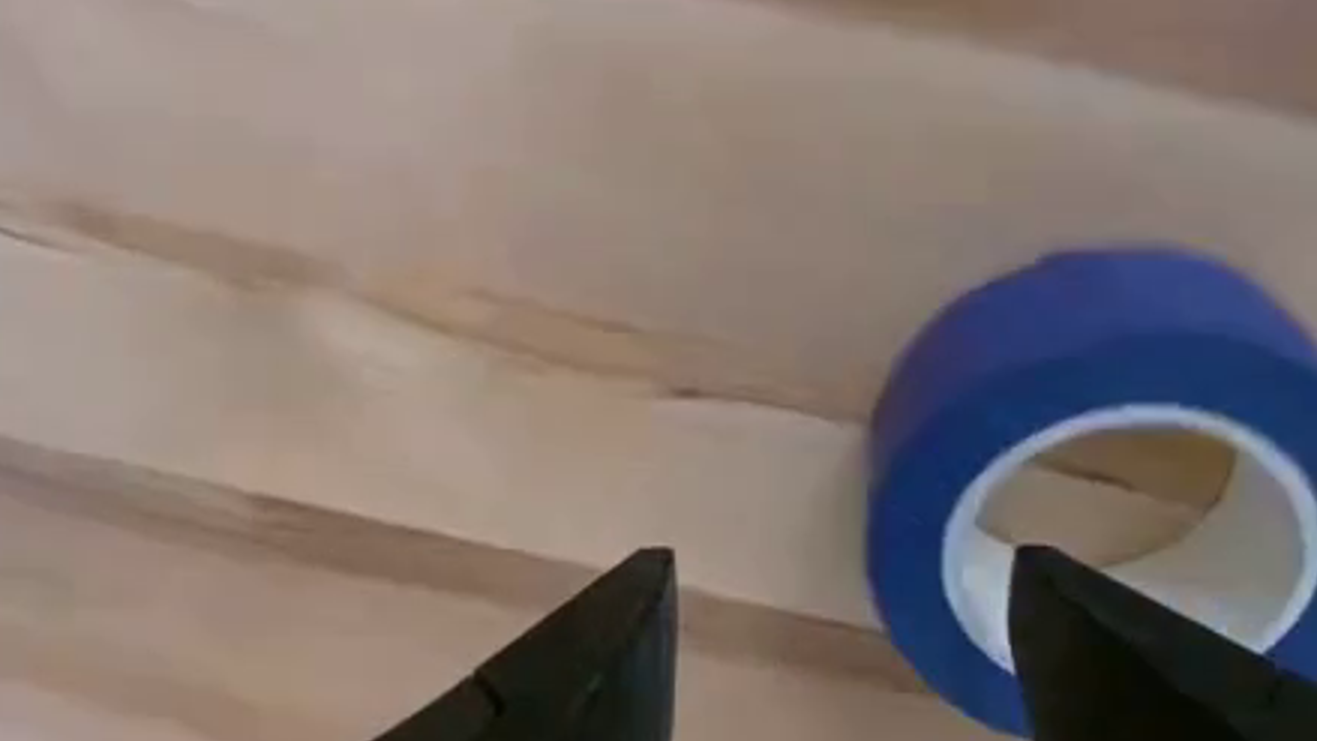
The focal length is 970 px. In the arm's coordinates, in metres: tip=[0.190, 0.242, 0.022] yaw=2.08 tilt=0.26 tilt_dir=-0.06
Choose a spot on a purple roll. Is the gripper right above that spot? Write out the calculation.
Purple roll: pixel (1141, 490)
Where the gripper would land: (861, 533)
Error right in the picture ≈ 0.039 m
Error up in the picture ≈ -0.008 m (measured parallel to the ground, though from here the point appears above the landing spot)
Picture right, in the arm's axes = (cos(yaw), sin(yaw)) = (cos(2.08), sin(2.08)) = (-0.487, 0.873)
Picture up, in the arm's axes = (-sin(yaw), cos(yaw)) = (-0.873, -0.487)
Move = error right × picture right + error up × picture up = 0.039 × (-0.487, 0.873) + (-0.008) × (-0.873, -0.487) = (-0.012, 0.038) m
Target = tip + move = (0.190, 0.242) + (-0.012, 0.038) = (0.178, 0.280) m
Distance to move = √((-0.012)² + 0.038²) = 0.040 m
Lined up (within 0.02 m)? 0.040 ≥ 0.02, so no
